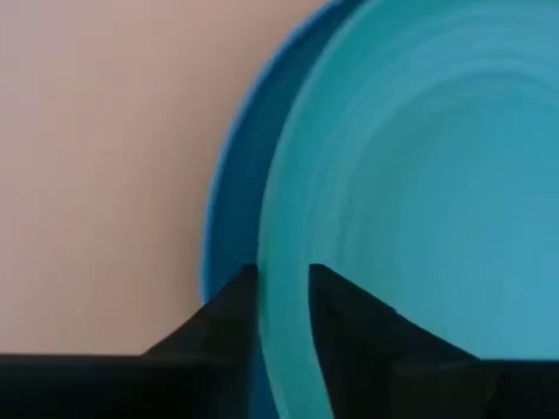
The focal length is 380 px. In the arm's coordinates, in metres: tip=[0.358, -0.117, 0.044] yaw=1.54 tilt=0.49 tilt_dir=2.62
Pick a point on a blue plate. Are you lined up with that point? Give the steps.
Blue plate: pixel (233, 199)
Spot straight below the gripper: (271, 276)
Gap right in the picture ≈ -0.011 m
Gap up in the picture ≈ 0.025 m
Picture right, in the arm's axes = (cos(yaw), sin(yaw)) = (cos(1.54), sin(1.54)) = (0.031, 1.000)
Picture up, in the arm's axes = (-sin(yaw), cos(yaw)) = (-1.000, 0.031)
Move = gap right * picture right + gap up * picture up = -0.011 * (0.031, 1.000) + 0.025 * (-1.000, 0.031) = (-0.025, -0.010) m
New position = tip + move = (0.358, -0.117) + (-0.025, -0.010) = (0.333, -0.127) m
Length of the move = sqrt((-0.025)^2 + (-0.010)^2) = 0.027 m
Lined up (within 0.02 m)? 0.027 >= 0.02, so no
